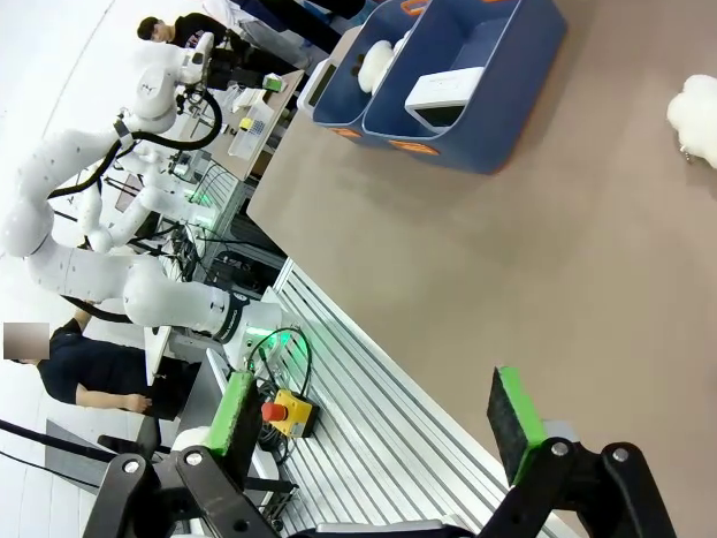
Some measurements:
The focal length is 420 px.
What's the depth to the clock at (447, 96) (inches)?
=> It's roughly 17.2 in from the lens.
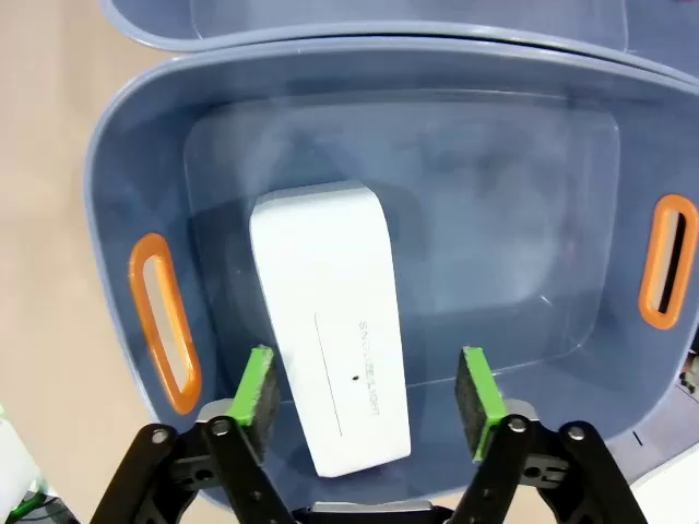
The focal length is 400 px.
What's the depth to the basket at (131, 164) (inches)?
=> It's roughly 5.0 in from the lens.
